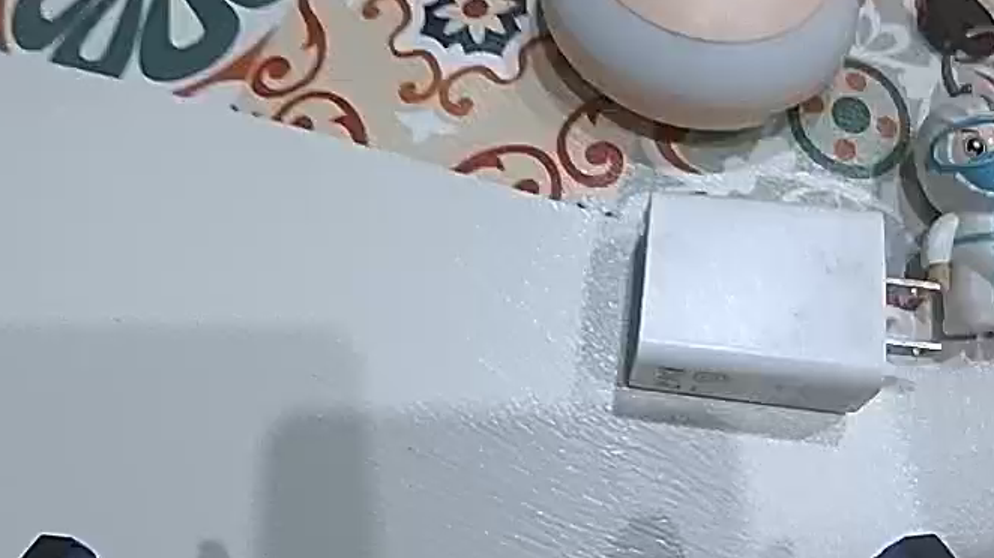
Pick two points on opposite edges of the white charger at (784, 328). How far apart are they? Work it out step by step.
True size: about 3.7 cm
Opposite edges: (775, 404), (799, 206)
Size in the image = sqrt((799 - 775)^2 + (404 - 206)^2) = 199 px
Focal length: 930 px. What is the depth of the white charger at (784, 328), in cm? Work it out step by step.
Distance = focal length * true size / size in the image = 930 * 3.7 / 199 = 17.3 cm
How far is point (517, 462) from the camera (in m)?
0.177
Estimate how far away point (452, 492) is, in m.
0.175
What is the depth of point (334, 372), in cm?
18.5
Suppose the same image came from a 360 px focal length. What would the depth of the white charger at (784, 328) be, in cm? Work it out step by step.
Distance = focal length * true size / size in the image = 360 * 3.7 / 199 = 6.7 cm
